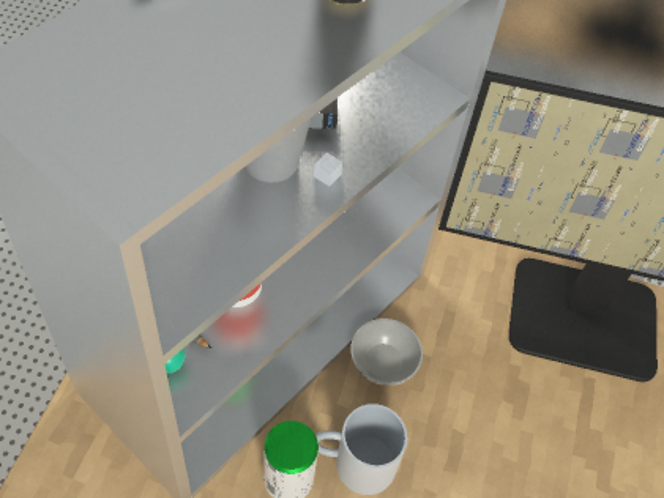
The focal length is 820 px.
The vector from the mug at (369, 445) to the block at (327, 169) has a length of 45.9 centimeters.
From the surface at (407, 276) to the monitor at (658, 213) it is 39.2 centimeters.
Relative to the camera, the mug at (369, 445) is deeper than the block at (327, 169) by 29.2 centimeters.
The segment joining the surface at (442, 65) and the surface at (410, 483) has a length of 55.6 centimeters.
The camera is separated from the monitor at (658, 213) by 104.7 centimeters.
The estimated distance from the surface at (265, 481) to the surface at (587, 265) is 54.8 centimeters.
